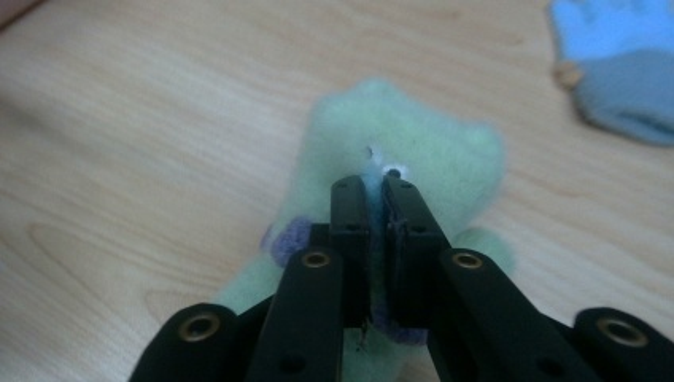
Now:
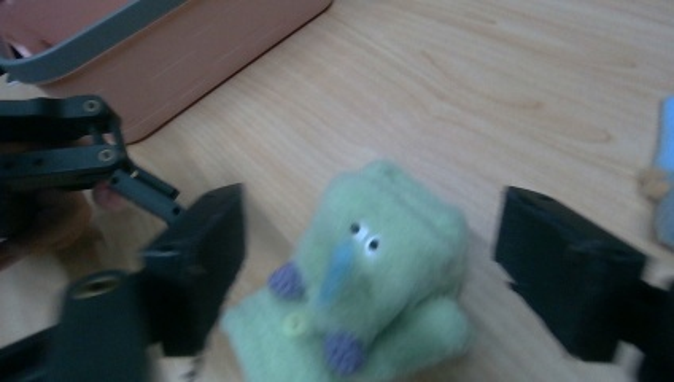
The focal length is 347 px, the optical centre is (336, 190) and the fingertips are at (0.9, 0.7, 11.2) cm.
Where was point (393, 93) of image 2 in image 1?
[306, 7]
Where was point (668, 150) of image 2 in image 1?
[571, 44]
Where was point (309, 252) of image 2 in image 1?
[318, 196]
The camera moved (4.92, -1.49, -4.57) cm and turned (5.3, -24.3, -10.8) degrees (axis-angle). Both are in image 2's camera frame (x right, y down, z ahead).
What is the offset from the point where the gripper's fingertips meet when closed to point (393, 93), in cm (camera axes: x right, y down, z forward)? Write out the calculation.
Same point in image 1: (306, 7)
Lens distortion: small
With the camera's turn undone = (306, 7) rotated by (-5.3, 24.3, 10.8) degrees = (489, 46)
Parallax in x = 489 - 393 = 96 px
Pixels from centre = 489 - 336 = 153 px
Depth = (focal length * move right - pixels from centre * move ahead) / parallax = (347 * 4.92 - 153 * (-4.57)) / 96 = (1707.24 - (-699.21)) / 96 = 2406.45 / 96 = 25.1 cm
Right of the camera = (x - centre x) * depth / focal length = (393 - 336) * 25.1 / 347 = 4.1 cm
Down from the camera = (y - centre y) * depth / focal length = (93 - 190) * 25.1 / 347 = -7.0 cm
Offset = (right, down, depth) - fingertips = (4.1, -7.0, 25.1) - (0.9, 0.7, 11.2) = (3.2, -7.7, 13.9) cm
Between the fingers? no
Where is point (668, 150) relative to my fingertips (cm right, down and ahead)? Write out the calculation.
Same point in image 1: (571, 44)
Lens distortion: small
With the camera's turn undone = (571, 44) rotated by (-5.3, 24.3, 10.8) degrees = (921, 97)
Parallax in x = 921 - 668 = 253 px
Pixels from centre = 921 - 336 = 585 px
Depth = (focal length * move right - pixels from centre * move ahead) / parallax = (347 * 4.92 - 585 * (-4.57)) / 253 = (1707.24 - (-2673.45)) / 253 = 4380.69 / 253 = 17.3 cm
Right of the camera = (x - centre x) * depth / focal length = (668 - 336) * 17.3 / 347 = 16.6 cm
Down from the camera = (y - centre y) * depth / focal length = (150 - 190) * 17.3 / 347 = -2.0 cm
Offset = (right, down, depth) - fingertips = (16.6, -2.0, 17.3) - (0.9, 0.7, 11.2) = (15.7, -2.7, 6.1) cm
Between the fingers? no
